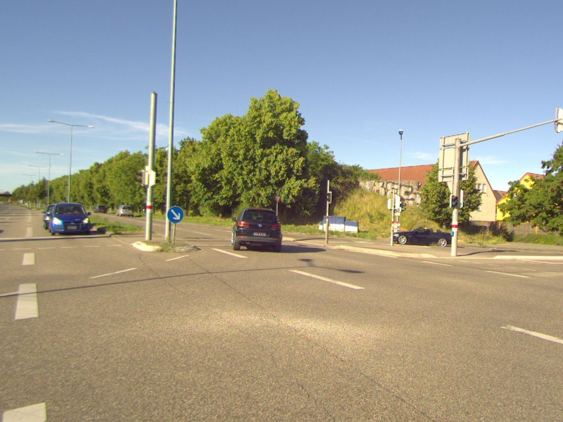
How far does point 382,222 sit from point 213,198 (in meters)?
20.6

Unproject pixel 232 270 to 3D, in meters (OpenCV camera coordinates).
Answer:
(-1.18, 1.41, 10.46)

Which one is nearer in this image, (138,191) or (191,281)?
(191,281)

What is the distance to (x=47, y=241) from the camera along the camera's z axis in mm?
17019

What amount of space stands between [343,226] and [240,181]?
1026 centimetres

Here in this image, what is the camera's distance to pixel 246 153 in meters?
38.8

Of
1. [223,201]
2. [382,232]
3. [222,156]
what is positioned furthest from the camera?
[223,201]

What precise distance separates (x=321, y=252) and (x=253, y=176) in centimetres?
2141

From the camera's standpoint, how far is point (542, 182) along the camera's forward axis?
123 ft

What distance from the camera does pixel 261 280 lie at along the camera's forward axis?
358 inches

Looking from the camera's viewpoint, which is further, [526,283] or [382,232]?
[382,232]

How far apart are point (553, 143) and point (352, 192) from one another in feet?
73.2

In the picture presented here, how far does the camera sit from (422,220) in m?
37.0

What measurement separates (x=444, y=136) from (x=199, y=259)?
1463cm

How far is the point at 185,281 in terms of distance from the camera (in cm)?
863

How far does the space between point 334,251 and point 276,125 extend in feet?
74.0

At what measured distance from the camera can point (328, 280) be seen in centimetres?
958

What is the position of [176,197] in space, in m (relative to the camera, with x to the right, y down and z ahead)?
(-16.42, -2.04, 68.32)

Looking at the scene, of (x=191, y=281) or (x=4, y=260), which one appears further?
(x=4, y=260)

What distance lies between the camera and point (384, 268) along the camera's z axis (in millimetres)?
12079

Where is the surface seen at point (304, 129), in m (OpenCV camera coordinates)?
(2.35, -7.63, 40.65)

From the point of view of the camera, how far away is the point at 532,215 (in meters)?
41.4

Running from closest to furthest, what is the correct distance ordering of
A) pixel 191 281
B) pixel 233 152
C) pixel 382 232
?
pixel 191 281
pixel 382 232
pixel 233 152
